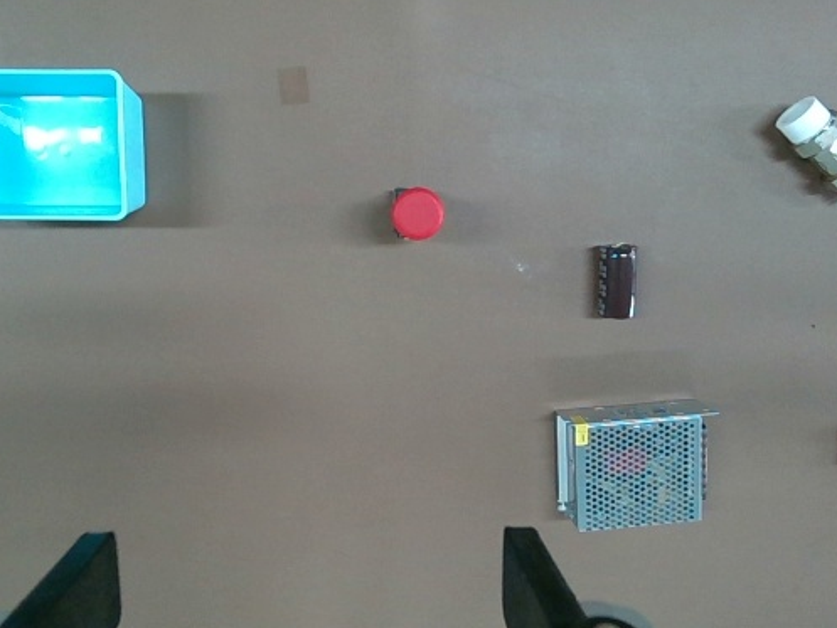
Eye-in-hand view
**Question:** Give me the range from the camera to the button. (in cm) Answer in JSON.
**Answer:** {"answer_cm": 47.8}

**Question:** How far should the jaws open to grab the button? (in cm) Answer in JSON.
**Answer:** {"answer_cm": 4.1}

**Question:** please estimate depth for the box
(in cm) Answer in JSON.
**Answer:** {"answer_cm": 53.9}

